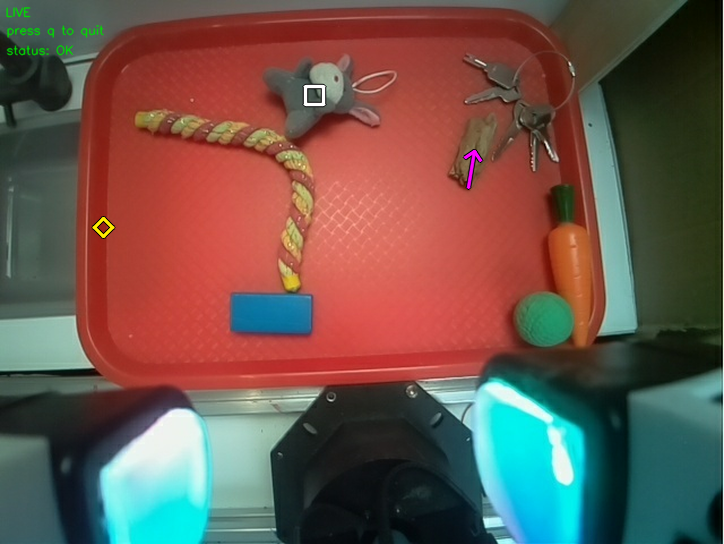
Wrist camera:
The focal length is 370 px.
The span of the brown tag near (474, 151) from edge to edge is 2 centimetres.
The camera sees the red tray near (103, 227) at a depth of 30 centimetres.
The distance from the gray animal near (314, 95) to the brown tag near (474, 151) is 13 centimetres.
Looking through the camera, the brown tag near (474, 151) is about 29 centimetres away.
